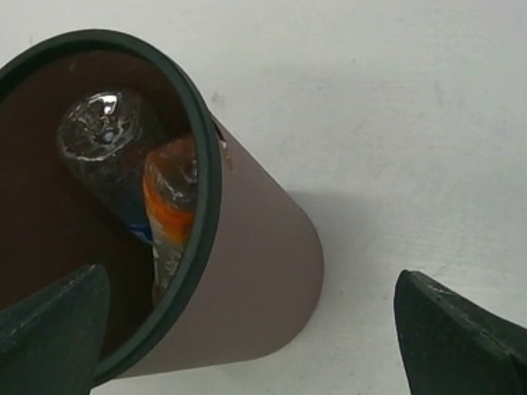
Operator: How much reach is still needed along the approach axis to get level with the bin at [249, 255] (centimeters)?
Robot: 10.1 cm
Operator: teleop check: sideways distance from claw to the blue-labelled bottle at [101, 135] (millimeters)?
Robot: Left: 93 mm
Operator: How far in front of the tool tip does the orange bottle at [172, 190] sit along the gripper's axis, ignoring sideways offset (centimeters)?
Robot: 12.9 cm
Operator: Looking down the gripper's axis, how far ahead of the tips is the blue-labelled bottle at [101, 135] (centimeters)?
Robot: 16.8 cm
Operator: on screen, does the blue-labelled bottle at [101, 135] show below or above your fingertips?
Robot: Above
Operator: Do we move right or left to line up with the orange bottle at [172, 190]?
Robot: Left
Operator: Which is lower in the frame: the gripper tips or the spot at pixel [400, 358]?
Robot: The spot at pixel [400, 358]
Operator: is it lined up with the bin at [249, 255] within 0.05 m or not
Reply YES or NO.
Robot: NO
